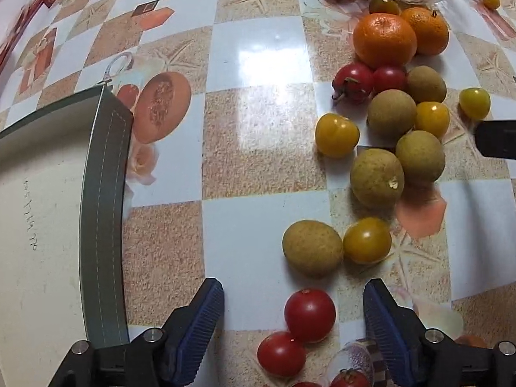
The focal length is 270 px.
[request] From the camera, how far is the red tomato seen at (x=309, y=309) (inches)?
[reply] Approximately 4.1 inches.
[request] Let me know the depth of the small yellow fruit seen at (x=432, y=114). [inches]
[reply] Estimated at 4.7 inches.
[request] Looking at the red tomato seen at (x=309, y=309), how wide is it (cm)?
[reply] I'd estimate 2.1 centimeters.
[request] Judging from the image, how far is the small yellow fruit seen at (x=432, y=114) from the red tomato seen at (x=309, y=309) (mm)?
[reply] Somewhere around 113 millimeters.
